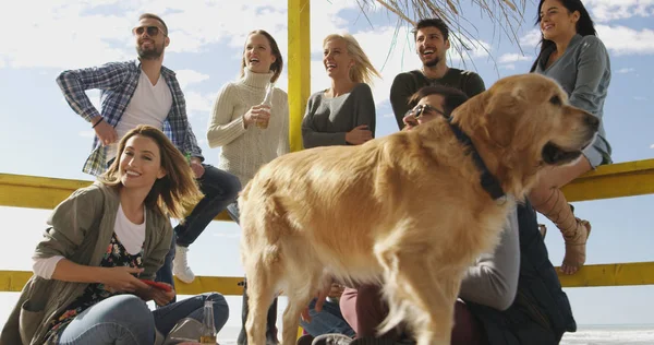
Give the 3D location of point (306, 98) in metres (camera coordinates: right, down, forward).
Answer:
(-0.16, -0.58, 4.97)

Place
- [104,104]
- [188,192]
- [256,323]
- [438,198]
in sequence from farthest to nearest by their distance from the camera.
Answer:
[104,104], [188,192], [256,323], [438,198]

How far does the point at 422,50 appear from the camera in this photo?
13.9 feet

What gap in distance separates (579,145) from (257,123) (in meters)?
2.44

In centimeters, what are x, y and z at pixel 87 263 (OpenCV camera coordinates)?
(-103, 39, 272)

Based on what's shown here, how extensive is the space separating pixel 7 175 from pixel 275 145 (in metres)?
1.86

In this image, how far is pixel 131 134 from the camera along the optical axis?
312 centimetres

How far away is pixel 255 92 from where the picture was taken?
4.62 metres

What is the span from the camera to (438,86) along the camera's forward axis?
119 inches

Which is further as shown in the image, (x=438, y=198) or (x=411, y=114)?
(x=411, y=114)

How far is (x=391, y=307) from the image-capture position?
2299mm

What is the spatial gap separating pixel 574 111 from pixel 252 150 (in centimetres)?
263

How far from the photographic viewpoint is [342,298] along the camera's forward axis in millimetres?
2961

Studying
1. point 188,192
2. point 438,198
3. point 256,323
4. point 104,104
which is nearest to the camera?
point 438,198

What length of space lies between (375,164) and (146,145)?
4.05ft

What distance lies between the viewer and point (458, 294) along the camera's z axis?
2.47 metres

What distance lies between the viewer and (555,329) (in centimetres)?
246

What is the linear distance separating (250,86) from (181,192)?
5.14 ft

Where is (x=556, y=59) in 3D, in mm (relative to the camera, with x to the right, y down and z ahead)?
(1462, -719, 4020)

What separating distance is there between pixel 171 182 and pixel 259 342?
3.21 ft

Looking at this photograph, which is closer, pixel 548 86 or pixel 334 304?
pixel 548 86

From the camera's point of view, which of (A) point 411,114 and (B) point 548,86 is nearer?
(B) point 548,86

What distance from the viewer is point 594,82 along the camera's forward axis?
3.71 meters
